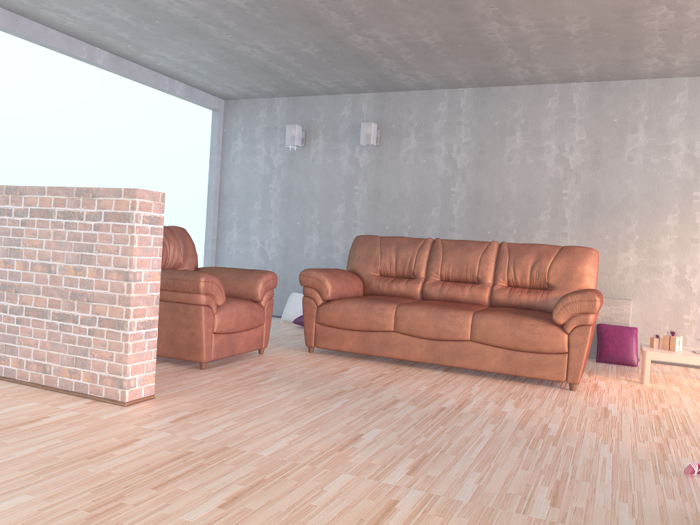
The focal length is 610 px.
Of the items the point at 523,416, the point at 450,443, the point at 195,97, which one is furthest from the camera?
the point at 195,97

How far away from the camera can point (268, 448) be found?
247cm

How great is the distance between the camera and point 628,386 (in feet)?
13.7

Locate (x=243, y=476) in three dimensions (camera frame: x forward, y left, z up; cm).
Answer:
(216, 38, -76)

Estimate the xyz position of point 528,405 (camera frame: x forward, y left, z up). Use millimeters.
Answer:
(3461, -1017, -818)

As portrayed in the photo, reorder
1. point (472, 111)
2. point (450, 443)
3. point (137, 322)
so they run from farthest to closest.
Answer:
point (472, 111), point (137, 322), point (450, 443)

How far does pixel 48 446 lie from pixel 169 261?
7.33 feet

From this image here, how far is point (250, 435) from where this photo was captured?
8.61 ft

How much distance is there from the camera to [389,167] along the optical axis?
6273 millimetres

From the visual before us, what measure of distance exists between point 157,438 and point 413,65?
3996 mm

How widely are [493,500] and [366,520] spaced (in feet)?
1.64

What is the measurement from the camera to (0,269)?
3.31 meters

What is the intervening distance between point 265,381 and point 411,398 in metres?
0.89

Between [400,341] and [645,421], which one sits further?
[400,341]

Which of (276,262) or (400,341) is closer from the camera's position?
(400,341)

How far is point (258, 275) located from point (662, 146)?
143 inches

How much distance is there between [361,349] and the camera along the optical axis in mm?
4508

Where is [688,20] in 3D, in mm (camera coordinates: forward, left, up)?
(4002, -2232, 1595)

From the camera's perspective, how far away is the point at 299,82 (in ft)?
20.1

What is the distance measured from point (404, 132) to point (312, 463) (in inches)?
176

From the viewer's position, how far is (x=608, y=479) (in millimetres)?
2358

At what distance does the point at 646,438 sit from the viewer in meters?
2.95

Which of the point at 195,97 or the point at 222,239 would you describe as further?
the point at 222,239
